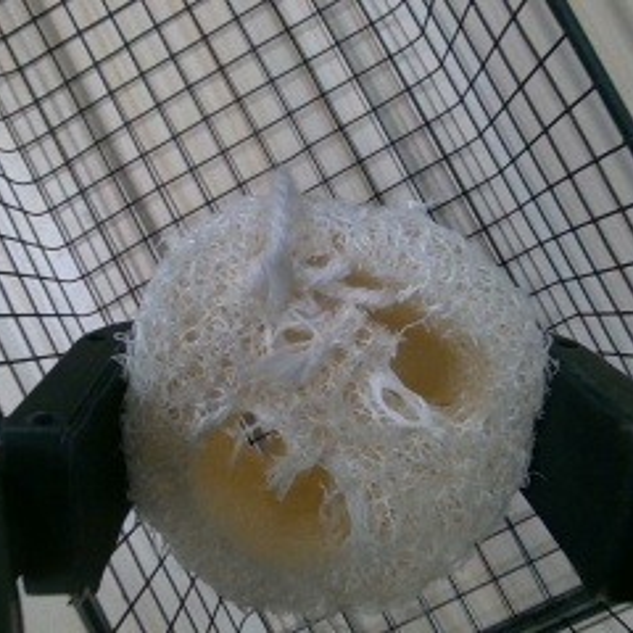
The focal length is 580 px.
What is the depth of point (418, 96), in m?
0.190
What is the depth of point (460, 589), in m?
0.191
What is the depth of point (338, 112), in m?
0.193
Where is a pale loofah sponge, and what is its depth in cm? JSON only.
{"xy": [338, 360], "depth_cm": 6.6}
